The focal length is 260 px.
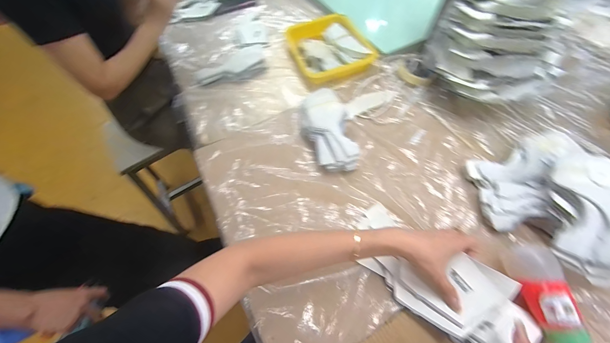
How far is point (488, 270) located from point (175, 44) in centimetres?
95.7

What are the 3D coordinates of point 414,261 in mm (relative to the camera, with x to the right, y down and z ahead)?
(150, 124, 356)

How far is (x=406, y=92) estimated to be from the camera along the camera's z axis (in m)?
0.626

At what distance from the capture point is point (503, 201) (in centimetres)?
44.6

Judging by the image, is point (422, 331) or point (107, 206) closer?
point (422, 331)

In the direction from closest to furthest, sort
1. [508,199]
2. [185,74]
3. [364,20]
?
[508,199], [185,74], [364,20]

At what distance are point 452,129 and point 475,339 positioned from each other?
1.292 ft

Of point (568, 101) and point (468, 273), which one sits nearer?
point (468, 273)

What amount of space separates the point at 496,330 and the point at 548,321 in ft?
0.209

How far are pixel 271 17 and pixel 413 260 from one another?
2.765 ft

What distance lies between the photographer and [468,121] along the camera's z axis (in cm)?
57.2

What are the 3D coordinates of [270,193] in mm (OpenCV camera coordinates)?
(-70, 45, 529)

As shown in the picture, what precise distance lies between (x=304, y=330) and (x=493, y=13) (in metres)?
0.620

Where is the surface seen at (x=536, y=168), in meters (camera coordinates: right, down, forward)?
(0.417, -0.005, 0.466)

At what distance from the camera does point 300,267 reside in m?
0.351

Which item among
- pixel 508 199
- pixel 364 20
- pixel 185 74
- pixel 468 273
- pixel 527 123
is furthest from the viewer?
pixel 364 20

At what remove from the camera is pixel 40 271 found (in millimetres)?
545

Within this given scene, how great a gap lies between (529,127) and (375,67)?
1.194 ft

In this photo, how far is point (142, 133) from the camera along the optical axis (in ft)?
2.621

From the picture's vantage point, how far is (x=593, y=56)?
0.632 meters

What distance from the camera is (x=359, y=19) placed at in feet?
3.992

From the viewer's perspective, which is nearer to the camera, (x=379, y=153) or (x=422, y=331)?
(x=422, y=331)

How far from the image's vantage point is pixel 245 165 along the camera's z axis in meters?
0.574
